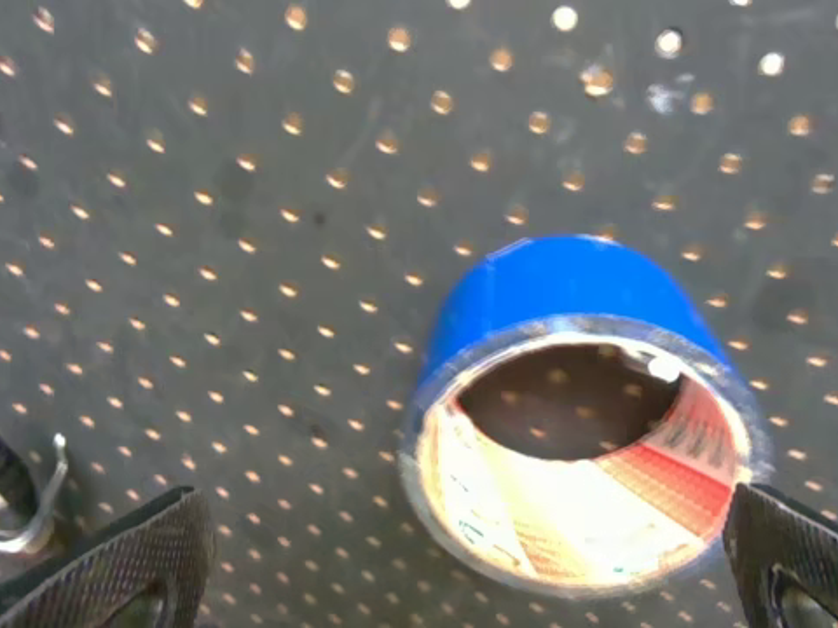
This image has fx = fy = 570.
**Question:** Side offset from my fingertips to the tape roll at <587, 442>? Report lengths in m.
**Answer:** Right: 0.039 metres

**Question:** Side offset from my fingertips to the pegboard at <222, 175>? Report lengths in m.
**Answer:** Left: 0.073 metres

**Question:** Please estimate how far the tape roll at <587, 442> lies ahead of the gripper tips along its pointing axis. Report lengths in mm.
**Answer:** 84 millimetres

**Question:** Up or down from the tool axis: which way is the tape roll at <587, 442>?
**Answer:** Down

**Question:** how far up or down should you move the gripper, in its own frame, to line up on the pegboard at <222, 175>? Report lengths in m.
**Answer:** Up: 0.033 metres

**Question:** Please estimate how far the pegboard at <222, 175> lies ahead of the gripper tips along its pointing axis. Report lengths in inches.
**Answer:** 3.5 inches

